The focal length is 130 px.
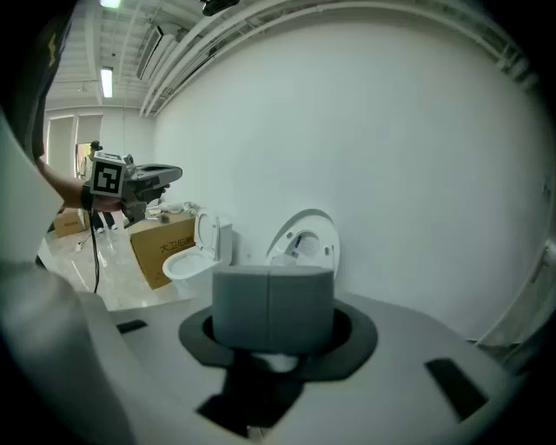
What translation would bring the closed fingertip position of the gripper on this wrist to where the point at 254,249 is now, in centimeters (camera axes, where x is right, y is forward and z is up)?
(-18.6, 99.1, -18.9)

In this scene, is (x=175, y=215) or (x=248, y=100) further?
(x=175, y=215)

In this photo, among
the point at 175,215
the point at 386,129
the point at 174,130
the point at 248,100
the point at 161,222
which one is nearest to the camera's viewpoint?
the point at 386,129

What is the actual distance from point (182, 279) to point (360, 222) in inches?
50.55

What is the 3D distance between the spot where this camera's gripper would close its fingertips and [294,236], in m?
0.66

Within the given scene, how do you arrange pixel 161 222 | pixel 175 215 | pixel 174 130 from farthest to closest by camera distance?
pixel 174 130, pixel 175 215, pixel 161 222

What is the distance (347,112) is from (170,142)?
2.64 m

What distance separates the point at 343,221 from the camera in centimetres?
69.1

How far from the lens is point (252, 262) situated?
1158 millimetres

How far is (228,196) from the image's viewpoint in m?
1.12

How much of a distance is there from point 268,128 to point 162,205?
125.9cm

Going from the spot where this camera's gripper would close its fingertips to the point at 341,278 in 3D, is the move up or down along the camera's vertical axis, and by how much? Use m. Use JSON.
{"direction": "down", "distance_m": 0.324}

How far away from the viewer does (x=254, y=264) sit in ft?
3.78

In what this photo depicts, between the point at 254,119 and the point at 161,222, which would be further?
the point at 161,222

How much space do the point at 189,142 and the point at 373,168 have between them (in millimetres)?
1935

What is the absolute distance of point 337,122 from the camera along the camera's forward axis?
0.58m

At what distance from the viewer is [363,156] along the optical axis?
0.57 meters

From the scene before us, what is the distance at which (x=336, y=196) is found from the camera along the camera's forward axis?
0.68 metres

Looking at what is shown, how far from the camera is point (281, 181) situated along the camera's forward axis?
83.5 centimetres

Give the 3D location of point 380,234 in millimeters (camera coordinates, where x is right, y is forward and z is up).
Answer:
(552, 599, -73)

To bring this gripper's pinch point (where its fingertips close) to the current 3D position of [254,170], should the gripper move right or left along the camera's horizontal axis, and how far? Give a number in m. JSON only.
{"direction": "left", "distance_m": 0.167}

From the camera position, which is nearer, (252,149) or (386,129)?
(386,129)

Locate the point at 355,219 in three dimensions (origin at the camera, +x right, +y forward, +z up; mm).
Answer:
(428, 655, 7)

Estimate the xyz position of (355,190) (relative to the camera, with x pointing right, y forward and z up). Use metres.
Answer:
(0.414, 0.625, 0.159)

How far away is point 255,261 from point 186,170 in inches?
58.78

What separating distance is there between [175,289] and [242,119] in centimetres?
165.1

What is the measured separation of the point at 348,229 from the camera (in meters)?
0.69
